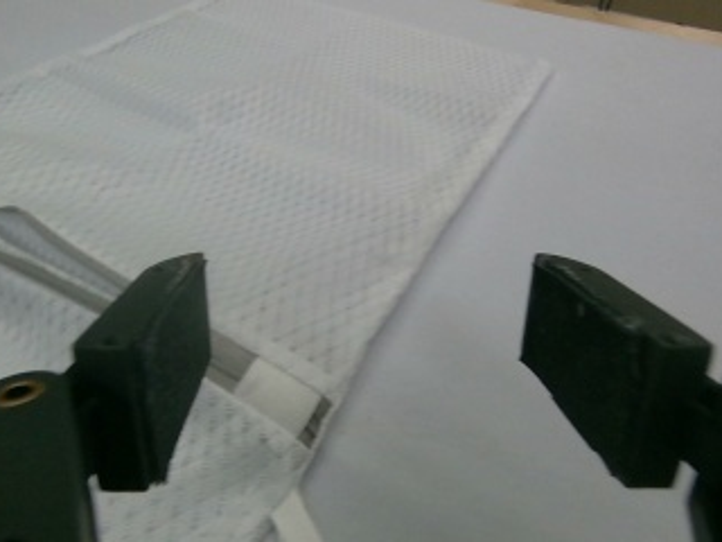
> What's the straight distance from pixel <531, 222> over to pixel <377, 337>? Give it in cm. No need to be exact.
10cm.
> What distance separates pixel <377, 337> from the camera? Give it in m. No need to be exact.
0.18m.
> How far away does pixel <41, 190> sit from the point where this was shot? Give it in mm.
233mm.
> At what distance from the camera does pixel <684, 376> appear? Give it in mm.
71mm.
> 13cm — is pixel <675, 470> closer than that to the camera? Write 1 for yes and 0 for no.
1
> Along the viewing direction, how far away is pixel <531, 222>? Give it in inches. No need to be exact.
9in.
